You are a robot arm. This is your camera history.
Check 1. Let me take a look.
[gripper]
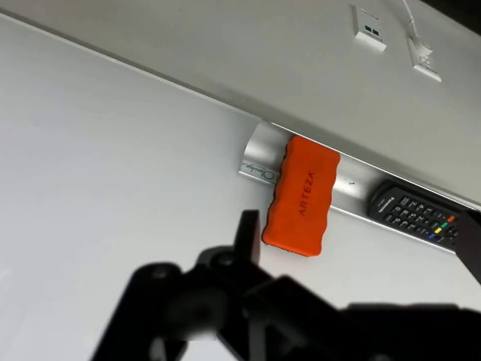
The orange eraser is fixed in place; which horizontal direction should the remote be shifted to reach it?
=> Left
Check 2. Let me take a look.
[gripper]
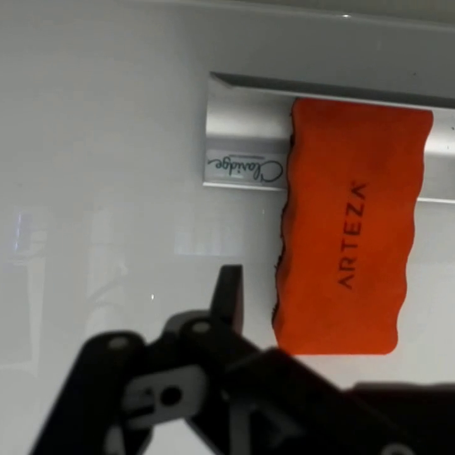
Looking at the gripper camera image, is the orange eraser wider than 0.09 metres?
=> No
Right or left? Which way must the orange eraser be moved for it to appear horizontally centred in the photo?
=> Left
